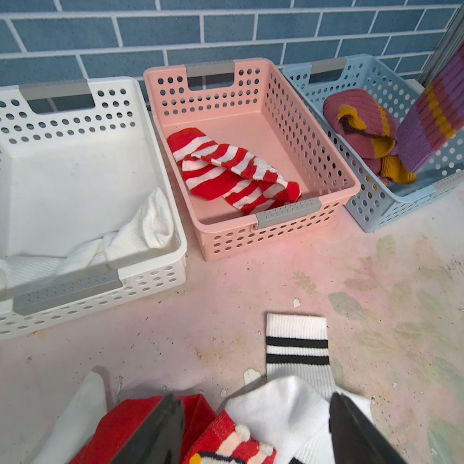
gripper-frame offset to the striped sock at 222,171: Left by 0.049 m, up by 0.011 m, forward by 0.322 m
the blue basket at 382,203 distance along gripper axis: 0.265 m
sideways offset of the blue basket from fingertips: Right by 0.165 m
